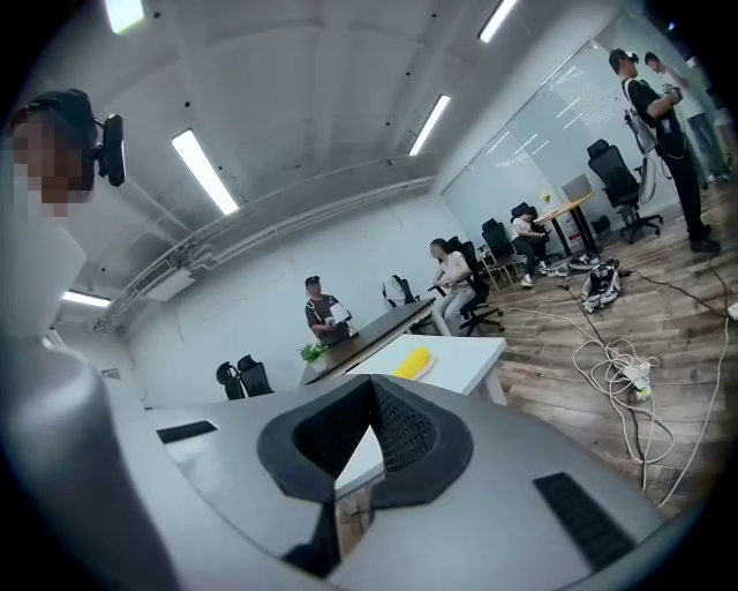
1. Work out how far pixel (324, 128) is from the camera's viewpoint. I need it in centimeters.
229.6 centimeters
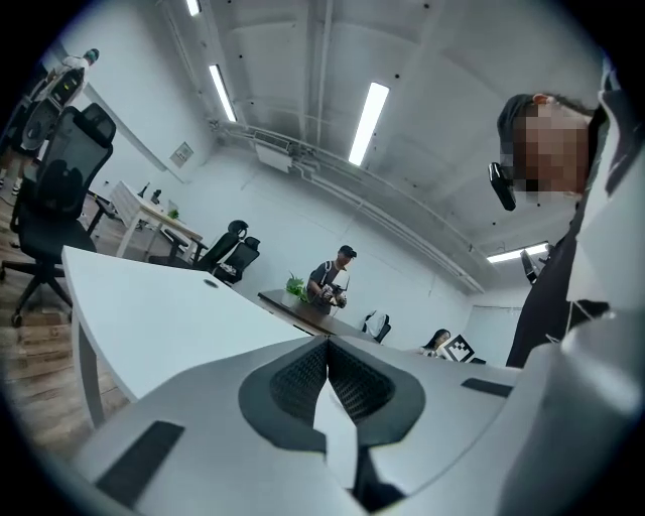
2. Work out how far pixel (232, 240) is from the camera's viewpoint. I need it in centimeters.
125.2 centimeters
